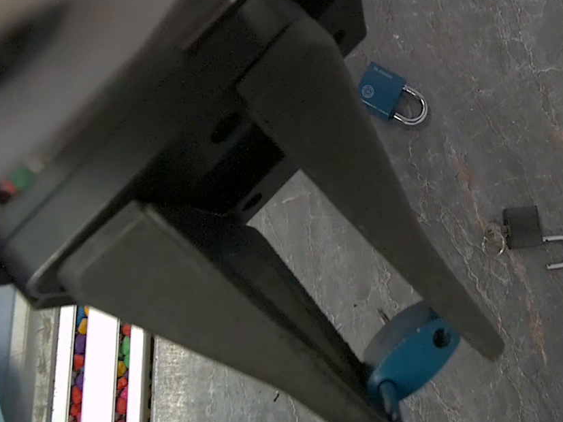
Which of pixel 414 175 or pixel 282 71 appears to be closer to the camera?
pixel 282 71

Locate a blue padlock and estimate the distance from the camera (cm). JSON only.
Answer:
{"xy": [412, 363], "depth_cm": 10.4}

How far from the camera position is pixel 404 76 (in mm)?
391

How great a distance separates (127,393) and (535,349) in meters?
0.308

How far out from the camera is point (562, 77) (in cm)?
37.4

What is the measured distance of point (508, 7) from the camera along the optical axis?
1.292 feet

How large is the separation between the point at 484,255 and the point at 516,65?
0.172 meters

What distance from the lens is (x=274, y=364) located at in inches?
3.89

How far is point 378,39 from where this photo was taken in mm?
401

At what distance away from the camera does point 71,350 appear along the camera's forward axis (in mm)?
383

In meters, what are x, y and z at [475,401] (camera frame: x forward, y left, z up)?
(0.334, -0.150, -0.139)

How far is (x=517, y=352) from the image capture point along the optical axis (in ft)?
1.101

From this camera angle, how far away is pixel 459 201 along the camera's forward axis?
364 mm

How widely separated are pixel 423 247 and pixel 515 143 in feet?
1.087

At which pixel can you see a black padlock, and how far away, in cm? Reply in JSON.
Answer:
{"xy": [523, 227], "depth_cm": 34.1}

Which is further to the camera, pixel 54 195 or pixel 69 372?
pixel 69 372

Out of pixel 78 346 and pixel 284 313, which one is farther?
pixel 78 346

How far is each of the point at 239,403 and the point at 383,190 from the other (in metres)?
0.301

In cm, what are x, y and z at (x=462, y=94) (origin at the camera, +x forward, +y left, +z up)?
(38.3, -16.2, 9.9)
